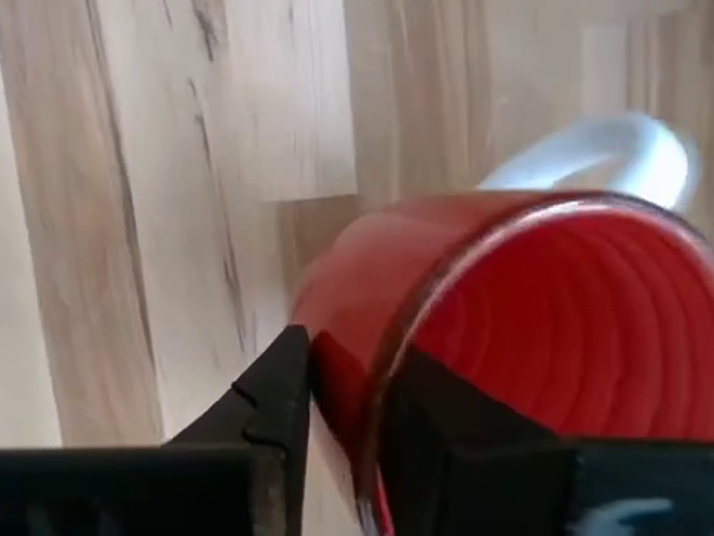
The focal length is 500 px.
- With fake shallow focus locked on the nearest part of the scene, which of the red mug at pixel (x=556, y=290) or the white handle at pixel (x=632, y=137) would look softer?
[1] the red mug
[2] the white handle
- 2
- Adding atmospheric haze in post, where far objects fade toward gray, which of the red mug at pixel (x=556, y=290) or the white handle at pixel (x=632, y=137) would fade more toward gray?
[1] the white handle
[2] the red mug
- 1
- Taking x to grow rightward, would the offset dx = x_centre - x_object for the red mug at pixel (x=556, y=290) be negative or positive?
[1] negative
[2] positive
- 1
